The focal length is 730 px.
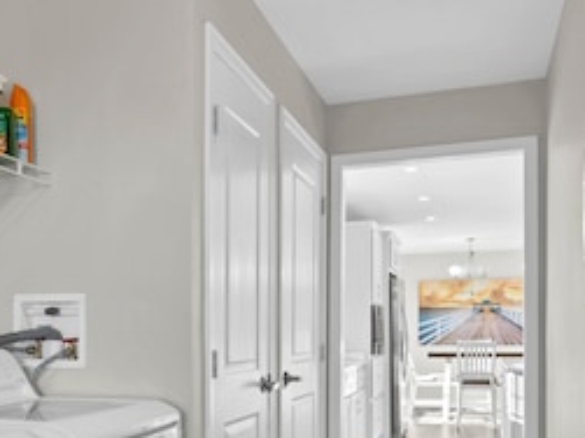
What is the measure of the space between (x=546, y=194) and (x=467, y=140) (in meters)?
0.48

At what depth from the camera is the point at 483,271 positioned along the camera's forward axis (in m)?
12.2

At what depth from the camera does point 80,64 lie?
7.41ft

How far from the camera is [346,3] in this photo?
2964 millimetres

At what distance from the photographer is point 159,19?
2206mm

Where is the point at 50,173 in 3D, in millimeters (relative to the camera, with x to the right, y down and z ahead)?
(-758, -141, 2235)

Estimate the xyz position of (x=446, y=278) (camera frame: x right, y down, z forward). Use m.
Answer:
(2.45, 1.02, 12.34)

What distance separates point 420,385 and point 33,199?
9.74m

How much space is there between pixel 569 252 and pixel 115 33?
170 cm

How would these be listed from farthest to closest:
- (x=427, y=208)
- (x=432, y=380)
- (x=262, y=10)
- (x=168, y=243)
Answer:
(x=432, y=380)
(x=427, y=208)
(x=262, y=10)
(x=168, y=243)

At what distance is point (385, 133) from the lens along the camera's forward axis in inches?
158

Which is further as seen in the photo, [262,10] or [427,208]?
[427,208]

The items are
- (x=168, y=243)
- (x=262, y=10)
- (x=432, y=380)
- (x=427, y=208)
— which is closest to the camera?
(x=168, y=243)

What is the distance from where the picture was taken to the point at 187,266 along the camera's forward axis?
207 centimetres

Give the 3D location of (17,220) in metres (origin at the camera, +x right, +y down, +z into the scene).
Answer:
(-0.87, 0.00, 2.25)

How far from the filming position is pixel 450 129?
13.0 ft

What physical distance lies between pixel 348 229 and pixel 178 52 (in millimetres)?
5076

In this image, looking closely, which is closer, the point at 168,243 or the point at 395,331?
the point at 168,243

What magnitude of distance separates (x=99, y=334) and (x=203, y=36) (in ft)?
3.11

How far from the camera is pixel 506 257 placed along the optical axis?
12.2m

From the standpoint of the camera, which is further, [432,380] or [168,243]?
[432,380]

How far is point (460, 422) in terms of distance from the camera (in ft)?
29.1

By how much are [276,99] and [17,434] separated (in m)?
2.07
